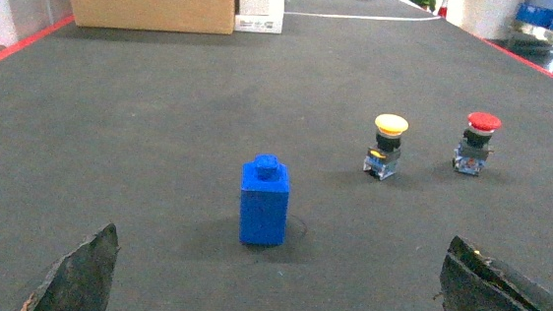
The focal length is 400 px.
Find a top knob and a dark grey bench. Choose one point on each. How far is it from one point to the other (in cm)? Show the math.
Top knob: at (265, 162), depth ≈ 38.5 cm
Dark grey bench: at (120, 132), depth ≈ 62.6 cm
Gap in the image plane ≈ 22.1 cm
Depth gap = 62.6 - 38.5 = 24.1 cm
Distance = √(gap in the image plane² + depth gap²) = √(22.1² + 24.1²) = 32.7 cm
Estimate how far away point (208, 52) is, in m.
1.005
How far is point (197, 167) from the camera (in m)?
0.544
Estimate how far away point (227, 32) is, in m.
1.154
